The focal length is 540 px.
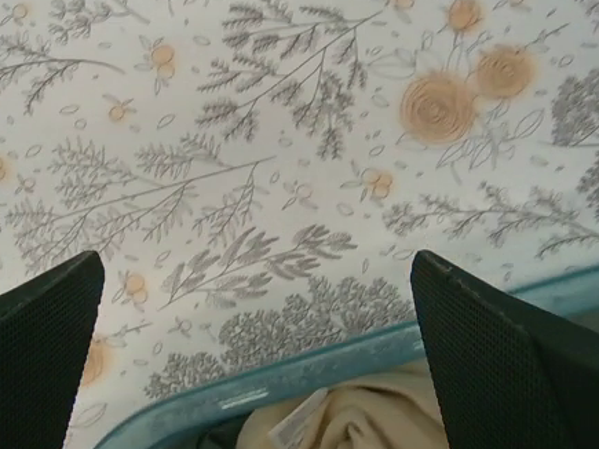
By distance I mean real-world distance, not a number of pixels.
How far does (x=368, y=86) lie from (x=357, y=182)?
5.4 cm

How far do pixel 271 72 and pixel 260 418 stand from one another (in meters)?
0.180

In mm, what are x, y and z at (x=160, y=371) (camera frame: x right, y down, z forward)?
(-76, 79, 293)

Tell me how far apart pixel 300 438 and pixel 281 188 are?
12.8 centimetres

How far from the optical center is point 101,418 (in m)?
0.292

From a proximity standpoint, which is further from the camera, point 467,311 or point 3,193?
point 3,193

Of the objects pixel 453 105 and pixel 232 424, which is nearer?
pixel 232 424

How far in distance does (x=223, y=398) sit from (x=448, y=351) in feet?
0.375

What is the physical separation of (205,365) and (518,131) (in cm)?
21.0

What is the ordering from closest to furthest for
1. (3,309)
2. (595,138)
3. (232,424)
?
(3,309) → (232,424) → (595,138)

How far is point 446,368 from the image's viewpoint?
4.95 inches

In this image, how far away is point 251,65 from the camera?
300mm

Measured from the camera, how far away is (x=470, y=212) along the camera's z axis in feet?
0.964

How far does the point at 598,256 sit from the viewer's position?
0.291 meters

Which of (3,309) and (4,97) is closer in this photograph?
(3,309)

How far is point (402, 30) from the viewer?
11.78 inches

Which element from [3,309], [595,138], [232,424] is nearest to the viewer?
[3,309]

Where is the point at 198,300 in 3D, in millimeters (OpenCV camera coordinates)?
(-55, 41, 294)

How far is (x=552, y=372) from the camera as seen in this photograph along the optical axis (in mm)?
81

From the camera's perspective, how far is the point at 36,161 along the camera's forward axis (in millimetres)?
300

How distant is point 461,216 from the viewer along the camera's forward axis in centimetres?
29.4

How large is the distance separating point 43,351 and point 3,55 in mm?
265

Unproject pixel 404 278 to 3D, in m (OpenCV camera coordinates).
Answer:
(0.055, 0.028, 0.293)
